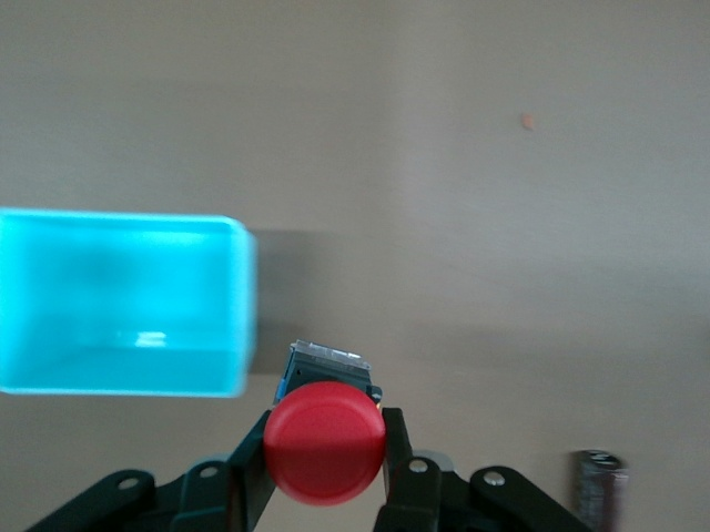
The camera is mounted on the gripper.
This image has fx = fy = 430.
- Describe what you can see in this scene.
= A bright cyan bin sits on the left of a plain greyish surface. At the bottom, black gripper fingers are on either side of a round red object, with a dark and clear item just behind it. A dark cylinder stands at the lower right, and there is a tiny pinkish speck farther up.
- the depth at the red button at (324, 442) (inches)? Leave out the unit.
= 5.2
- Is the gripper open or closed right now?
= Partly closed, around an object
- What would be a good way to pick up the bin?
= Grip one wall at the rim
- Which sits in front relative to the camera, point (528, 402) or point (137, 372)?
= point (137, 372)
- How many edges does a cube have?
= Twelve
